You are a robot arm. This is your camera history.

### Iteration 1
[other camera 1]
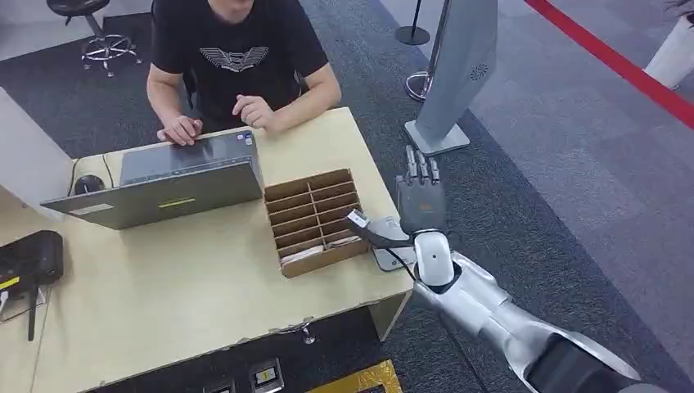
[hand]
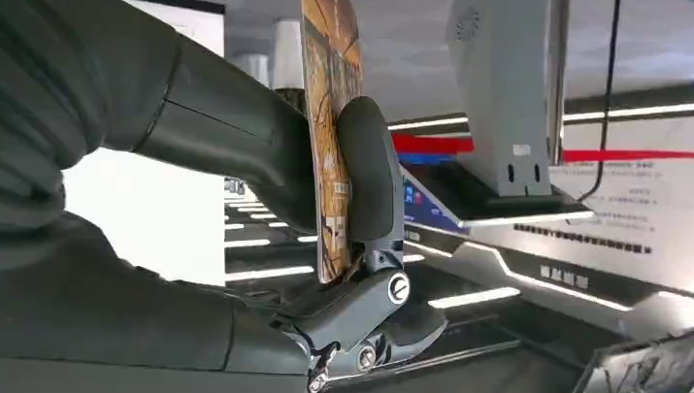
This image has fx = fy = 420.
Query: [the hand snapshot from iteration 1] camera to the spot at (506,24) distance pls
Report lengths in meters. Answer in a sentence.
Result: The camera is separated from the spot at (506,24) by 1.10 m.
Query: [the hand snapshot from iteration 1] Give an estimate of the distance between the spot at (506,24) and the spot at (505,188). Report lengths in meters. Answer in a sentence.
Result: The Euclidean distance from the spot at (506,24) to the spot at (505,188) measures 0.43 m.

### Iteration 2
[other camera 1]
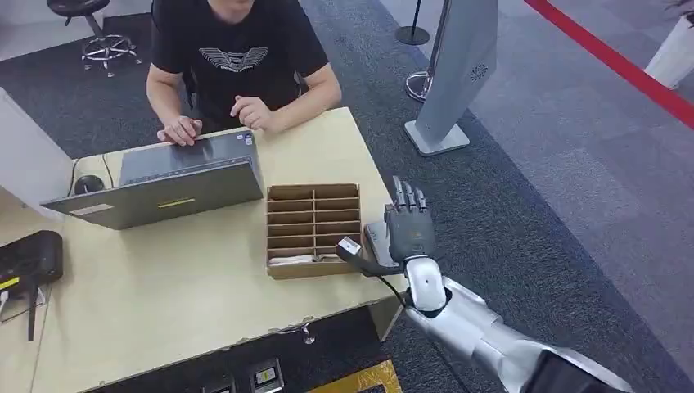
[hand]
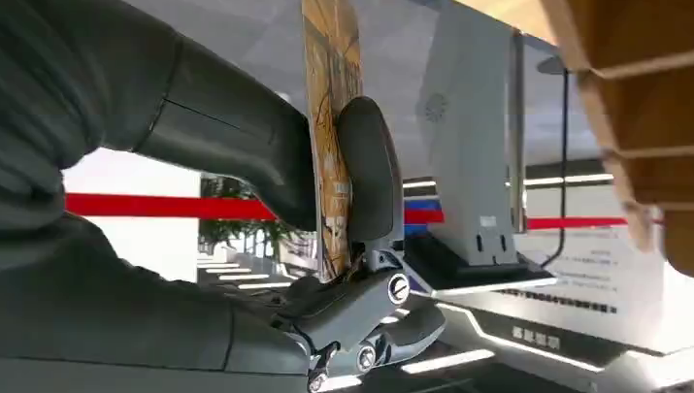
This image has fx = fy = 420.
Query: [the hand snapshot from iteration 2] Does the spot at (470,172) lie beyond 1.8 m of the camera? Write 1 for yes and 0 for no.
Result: 0
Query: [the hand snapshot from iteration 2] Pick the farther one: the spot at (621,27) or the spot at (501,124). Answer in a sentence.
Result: Of the spot at (621,27) and the spot at (501,124), the more remote from the camera is the spot at (501,124).
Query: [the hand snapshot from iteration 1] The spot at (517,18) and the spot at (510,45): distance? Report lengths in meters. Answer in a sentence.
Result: The spot at (517,18) and the spot at (510,45) are 0.07 m apart.
